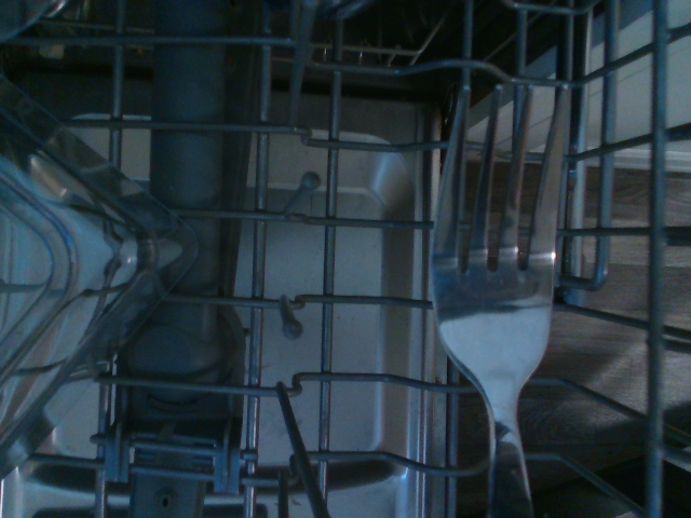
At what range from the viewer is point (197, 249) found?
0.811 ft

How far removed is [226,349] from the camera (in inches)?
10.40

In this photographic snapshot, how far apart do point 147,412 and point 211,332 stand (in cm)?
4.0

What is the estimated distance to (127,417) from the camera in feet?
0.845

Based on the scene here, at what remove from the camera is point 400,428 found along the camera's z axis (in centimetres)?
63.6

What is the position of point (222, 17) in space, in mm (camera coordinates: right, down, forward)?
(-48, -90, 253)

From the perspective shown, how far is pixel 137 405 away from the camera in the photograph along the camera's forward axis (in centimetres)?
25.8

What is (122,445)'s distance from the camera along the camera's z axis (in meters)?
0.249

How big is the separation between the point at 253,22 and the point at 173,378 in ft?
0.472

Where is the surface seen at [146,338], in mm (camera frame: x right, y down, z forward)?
(-76, 33, 251)

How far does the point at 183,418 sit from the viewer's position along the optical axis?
0.259m

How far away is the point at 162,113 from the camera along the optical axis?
0.254 metres

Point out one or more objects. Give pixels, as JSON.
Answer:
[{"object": "fork", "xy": [499, 308]}, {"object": "clear container", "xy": [65, 281]}]

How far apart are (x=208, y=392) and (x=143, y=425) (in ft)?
0.094
